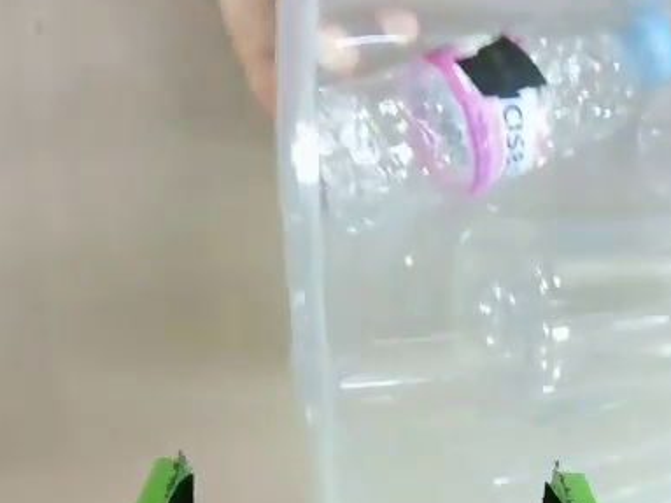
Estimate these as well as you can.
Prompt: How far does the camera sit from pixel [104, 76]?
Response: 35.4 centimeters

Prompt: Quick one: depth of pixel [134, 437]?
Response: 39.6 centimeters

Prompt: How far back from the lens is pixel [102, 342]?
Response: 38.0 centimeters

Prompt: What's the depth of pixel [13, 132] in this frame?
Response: 34.6 centimeters

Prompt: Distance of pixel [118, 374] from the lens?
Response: 38.6 centimeters

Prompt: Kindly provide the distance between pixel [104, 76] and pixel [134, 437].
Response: 23.2 centimeters

